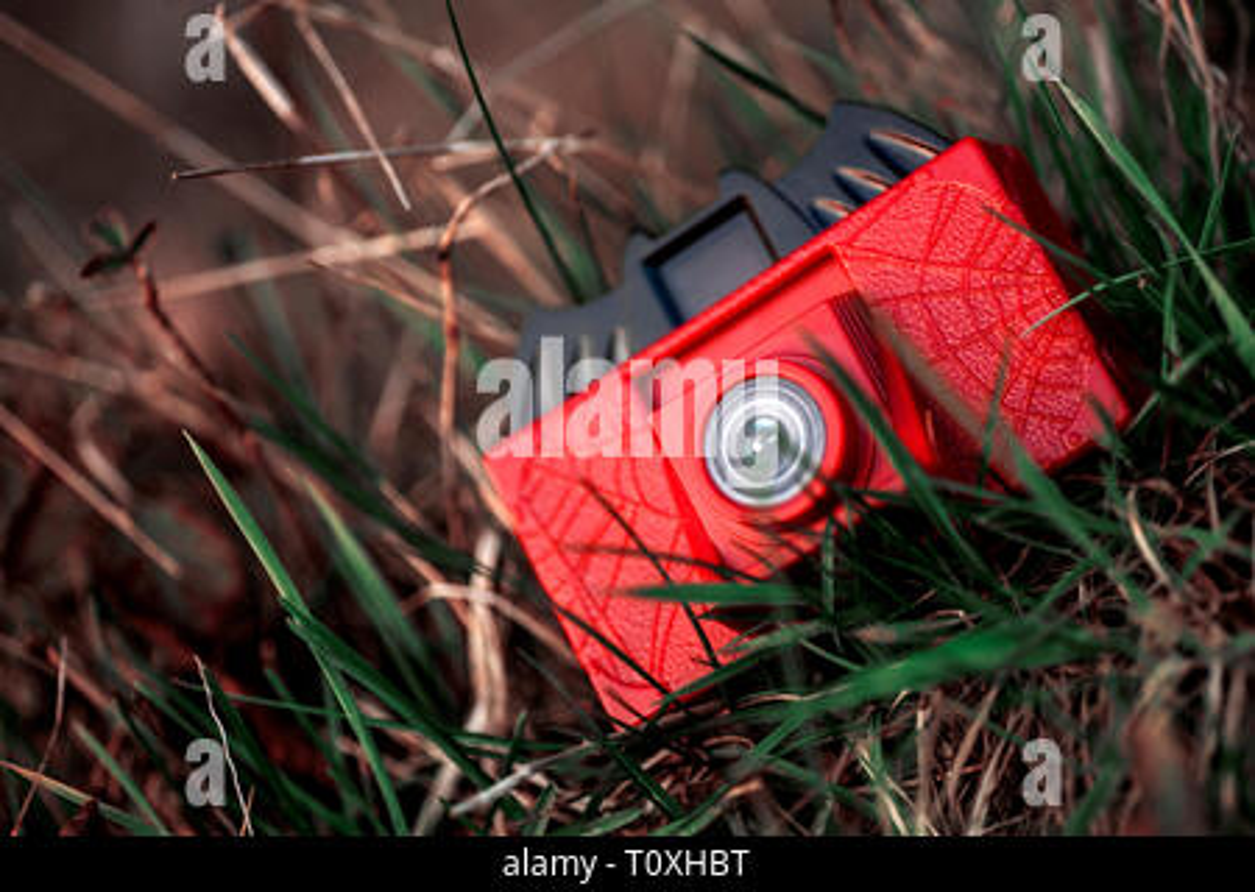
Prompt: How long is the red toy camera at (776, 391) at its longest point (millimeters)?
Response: 75 mm

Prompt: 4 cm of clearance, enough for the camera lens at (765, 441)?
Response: yes

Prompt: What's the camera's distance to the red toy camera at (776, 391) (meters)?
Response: 0.155 m

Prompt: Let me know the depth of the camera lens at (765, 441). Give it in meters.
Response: 0.155 m

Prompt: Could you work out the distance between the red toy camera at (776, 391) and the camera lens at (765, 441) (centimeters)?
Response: 0.6 cm

